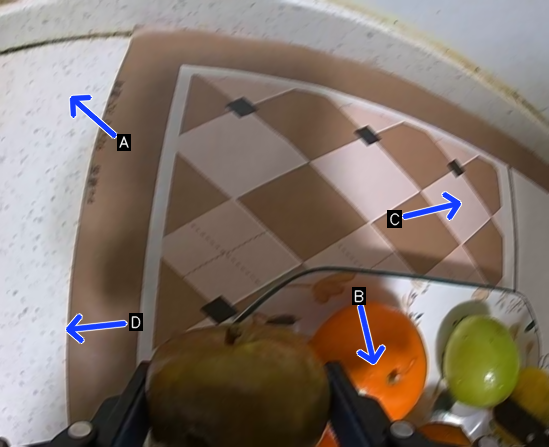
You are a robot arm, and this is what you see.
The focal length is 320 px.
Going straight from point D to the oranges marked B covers 154 mm.
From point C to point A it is 276 mm.
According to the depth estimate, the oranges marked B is 117 mm from the camera.
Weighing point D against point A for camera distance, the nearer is point D.
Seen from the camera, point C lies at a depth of 212 mm.
